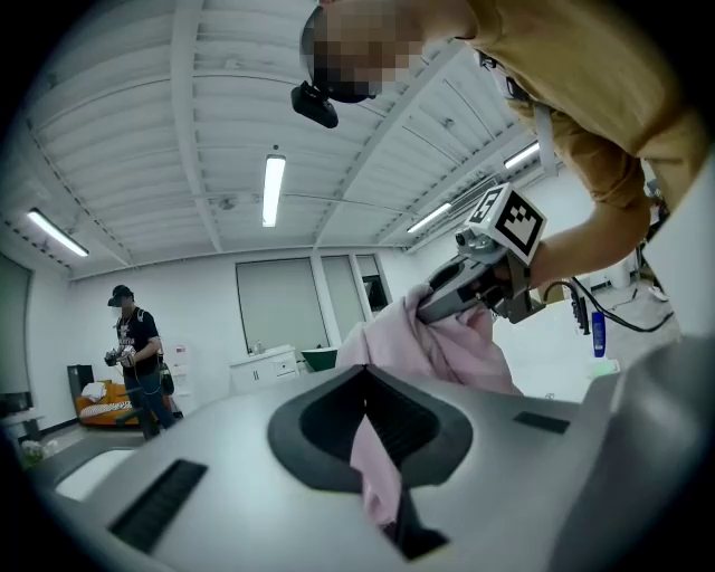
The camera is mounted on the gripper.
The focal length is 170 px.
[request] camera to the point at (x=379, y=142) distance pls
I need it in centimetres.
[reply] 153.4
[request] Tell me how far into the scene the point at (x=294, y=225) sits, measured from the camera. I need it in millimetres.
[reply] 2892
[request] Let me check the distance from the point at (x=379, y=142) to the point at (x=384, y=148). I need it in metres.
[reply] 0.336
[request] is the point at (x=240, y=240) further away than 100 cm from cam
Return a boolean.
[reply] True
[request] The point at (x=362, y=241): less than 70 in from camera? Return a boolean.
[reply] False
